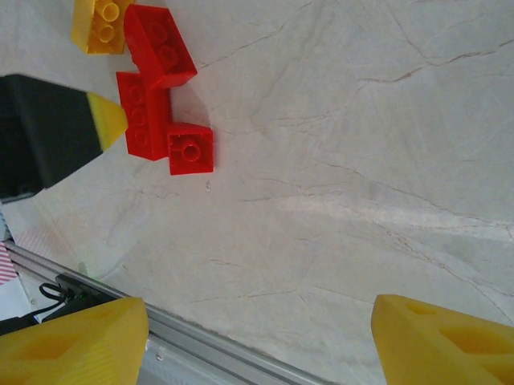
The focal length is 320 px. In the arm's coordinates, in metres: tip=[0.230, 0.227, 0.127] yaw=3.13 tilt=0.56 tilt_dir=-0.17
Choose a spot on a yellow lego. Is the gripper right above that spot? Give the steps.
Yellow lego: at (97, 24)
Spot straight below the gripper: (363, 189)
Error right in the image ≈ -0.187 m
Error up in the image ≈ 0.100 m
Image right, in the arm's axes = (cos(yaw), sin(yaw)) = (cos(3.13), sin(3.13)) = (-1.000, 0.012)
Image up, in the arm's axes = (-sin(yaw), cos(yaw)) = (-0.012, -1.000)
Move = error right × image right + error up × image up = -0.187 × (-1.000, 0.012) + 0.100 × (-0.012, -1.000) = (0.186, -0.102) m
New position = tip + move = (0.230, 0.227) + (0.186, -0.102) = (0.416, 0.125) m
Length of the move = √(0.186² + (-0.102)²) = 0.212 m
Lined up (within 0.02 m)? 0.212 ≥ 0.02, so no
